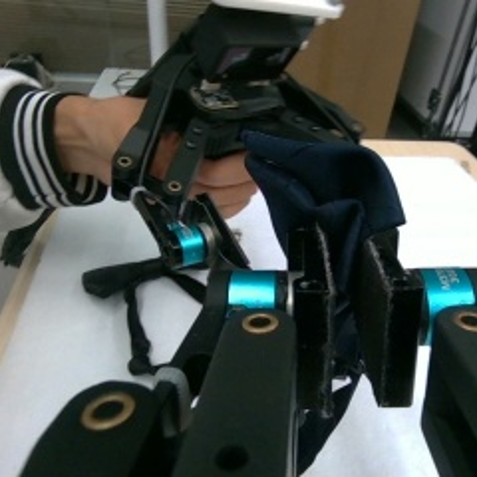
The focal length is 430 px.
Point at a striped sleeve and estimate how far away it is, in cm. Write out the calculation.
Pixel: (46, 187)
Edge pixels: (13, 87), (66, 205)
Size in the image = √((66 - 13)² + (205 - 87)²) = 129 px
Physical size ≈ 7.7 cm
Distance = focal length · physical size / size in the image = 430 · 7.7 / 129 = 25.7 cm
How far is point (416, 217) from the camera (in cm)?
49.4
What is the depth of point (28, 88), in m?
0.265
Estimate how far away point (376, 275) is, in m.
0.090
